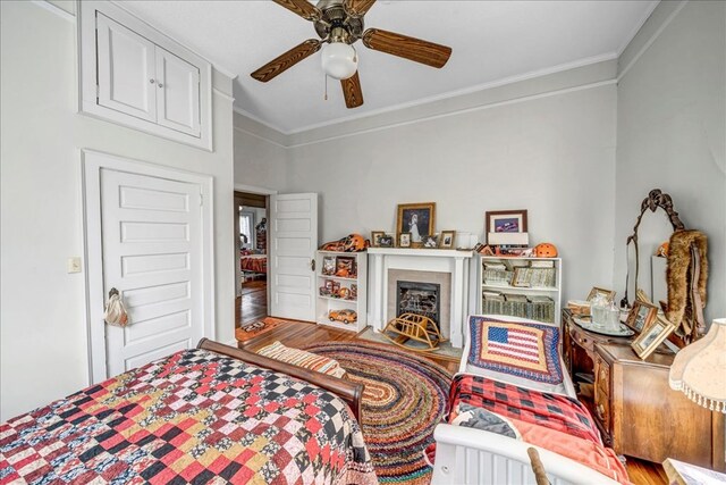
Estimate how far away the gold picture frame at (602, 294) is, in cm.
233.9
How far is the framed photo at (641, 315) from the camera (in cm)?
173.7
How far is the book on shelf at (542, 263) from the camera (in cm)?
279.3
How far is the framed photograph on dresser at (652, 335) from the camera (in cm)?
144.7
